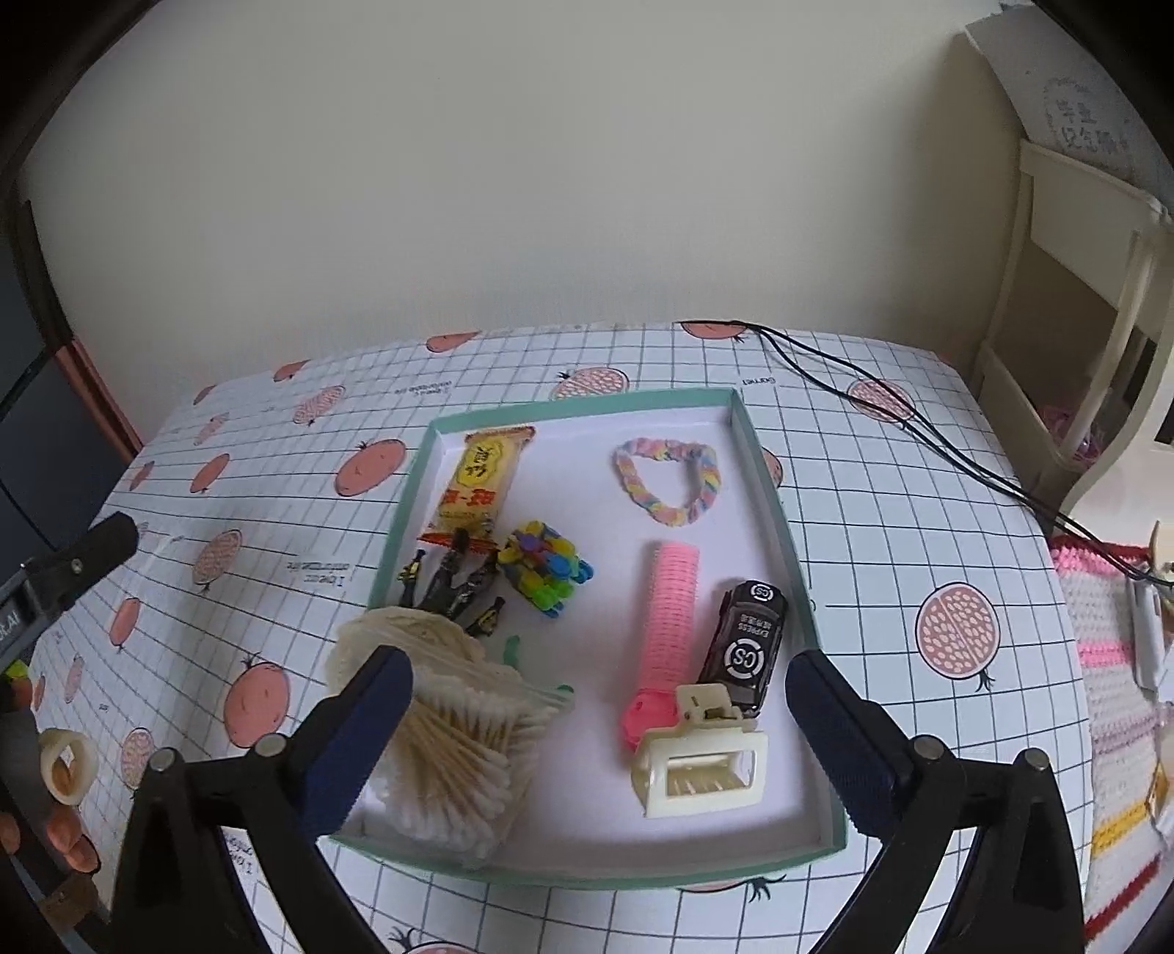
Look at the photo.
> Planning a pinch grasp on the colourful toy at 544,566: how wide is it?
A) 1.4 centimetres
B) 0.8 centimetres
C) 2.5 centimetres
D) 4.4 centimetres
D
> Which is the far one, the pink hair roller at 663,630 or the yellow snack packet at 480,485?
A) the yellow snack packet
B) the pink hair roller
A
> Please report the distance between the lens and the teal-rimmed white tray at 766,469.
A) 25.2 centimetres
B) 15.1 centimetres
A
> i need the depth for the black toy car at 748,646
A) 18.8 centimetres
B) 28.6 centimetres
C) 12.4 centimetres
A
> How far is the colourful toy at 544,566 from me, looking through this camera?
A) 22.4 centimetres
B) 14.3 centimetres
A
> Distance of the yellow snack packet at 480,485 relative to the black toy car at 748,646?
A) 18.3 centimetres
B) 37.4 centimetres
A
